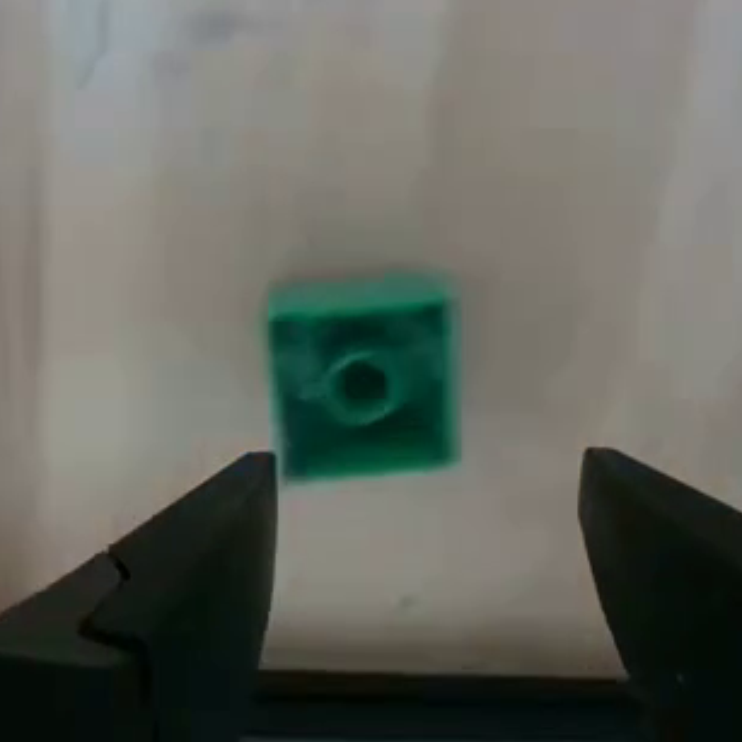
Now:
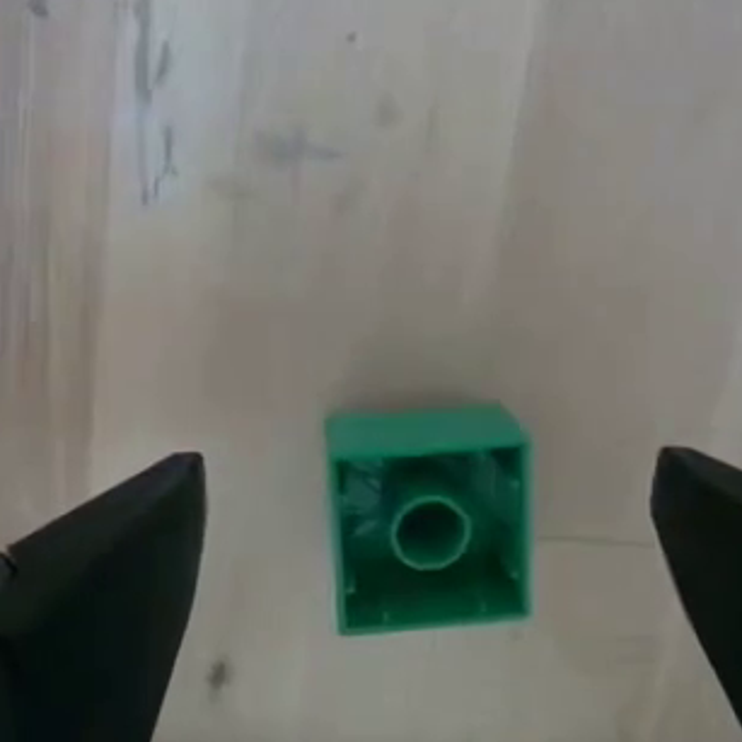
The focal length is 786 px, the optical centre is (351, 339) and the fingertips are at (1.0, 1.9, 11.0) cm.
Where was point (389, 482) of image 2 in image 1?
[326, 344]
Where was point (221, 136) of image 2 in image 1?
[154, 11]
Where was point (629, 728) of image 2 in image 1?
[555, 573]
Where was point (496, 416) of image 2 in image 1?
[419, 280]
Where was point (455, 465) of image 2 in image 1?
[385, 325]
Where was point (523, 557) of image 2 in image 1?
[447, 409]
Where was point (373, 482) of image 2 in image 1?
[310, 345]
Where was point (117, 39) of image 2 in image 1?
out of view
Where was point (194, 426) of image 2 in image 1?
[147, 302]
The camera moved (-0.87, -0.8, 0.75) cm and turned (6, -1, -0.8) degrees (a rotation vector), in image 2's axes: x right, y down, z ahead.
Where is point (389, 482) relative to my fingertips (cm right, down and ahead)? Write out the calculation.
Same point in image 1: (326, 344)
Lens distortion: small
Corrected for the turn = (326, 344) rotated by (-6, 1, 0.8) degrees = (339, 426)
Parallax in y = 426 - 482 = -56 px
Pixels from centre = 426 - 339 = 87 px
Depth = (focal length * move down - pixels from centre * move ahead) / parallax = (786 * (-0.8) - 87 * 0.75) / (-56) = (-628.8 - 65.25) / (-56) = -694.05 / (-56) = 12.4 cm
Right of the camera = (x - centre x) * depth / focal length = (389 - 351) * 12.4 / 786 = 0.6 cm
Down from the camera = (y - centre y) * depth / focal length = (482 - 339) * 12.4 / 786 = 2.3 cm
From the fingertips = (right, down, depth) - fingertips = (0.6, 2.3, 12.4) - (1.0, 1.9, 11.0) = (-0.4, 0.4, 1.4) cm
Would closing now pinch that exact spot? maybe
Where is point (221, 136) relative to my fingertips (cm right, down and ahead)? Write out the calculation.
Same point in image 1: (154, 11)
Lens distortion: small
Corrected for the turn = (154, 11) rotated by (-6, 1, 0.8) degrees = (179, 103)
Parallax in x = 179 - 221 = -42 px
Pixels from centre = 179 - 351 = -172 px
Depth = (focal length * move right - pixels from centre * move ahead) / parallax = (786 * (-0.87) - (-172) * 0.75) / (-42) = (-683.82 - (-129)) / (-42) = -554.82 / (-42) = 13.2 cm
Right of the camera = (x - centre x) * depth / focal length = (221 - 351) * 13.2 / 786 = -2.2 cm
Down from the camera = (y - centre y) * depth / focal length = (136 - 339) * 13.2 / 786 = -3.4 cm
From the fingertips = (right, down, depth) - fingertips = (-2.2, -3.4, 13.2) - (1.0, 1.9, 11.0) = (-3.2, -5.3, 2.2) cm
Would closing now pinch that exact spot? no
